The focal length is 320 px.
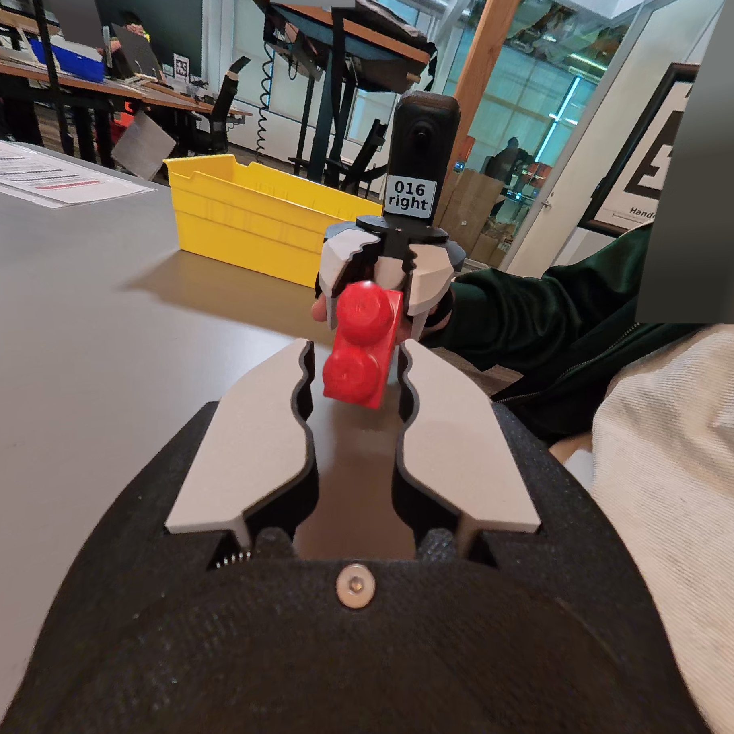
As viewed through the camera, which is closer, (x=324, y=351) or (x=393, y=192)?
(x=393, y=192)

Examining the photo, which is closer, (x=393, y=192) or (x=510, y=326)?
(x=393, y=192)

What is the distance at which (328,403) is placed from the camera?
0.279 metres

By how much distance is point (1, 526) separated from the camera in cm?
14.6

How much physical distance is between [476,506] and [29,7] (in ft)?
6.172

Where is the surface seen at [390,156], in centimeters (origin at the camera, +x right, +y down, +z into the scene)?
(1.8, -15.8, 24.3)

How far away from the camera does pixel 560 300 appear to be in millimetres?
377

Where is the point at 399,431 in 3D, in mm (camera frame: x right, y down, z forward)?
(28, 56, 280)

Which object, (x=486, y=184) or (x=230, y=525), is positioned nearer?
(x=230, y=525)

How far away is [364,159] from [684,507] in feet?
7.182

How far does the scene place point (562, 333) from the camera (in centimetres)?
37.0

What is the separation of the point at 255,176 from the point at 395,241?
432 mm

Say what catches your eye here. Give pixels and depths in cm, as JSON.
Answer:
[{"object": "yellow plastic bin", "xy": [243, 217], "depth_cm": 39.3}, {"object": "laminated paper sheet", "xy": [38, 175], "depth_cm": 48.0}, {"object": "dark green sleeve", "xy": [539, 313], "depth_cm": 37.0}, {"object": "grey table", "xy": [80, 313], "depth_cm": 27.2}]

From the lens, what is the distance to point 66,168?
0.541m

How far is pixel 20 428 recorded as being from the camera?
0.600 feet

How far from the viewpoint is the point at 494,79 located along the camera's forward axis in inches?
184.30

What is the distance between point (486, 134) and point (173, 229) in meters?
5.893

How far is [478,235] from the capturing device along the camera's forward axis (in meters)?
4.236
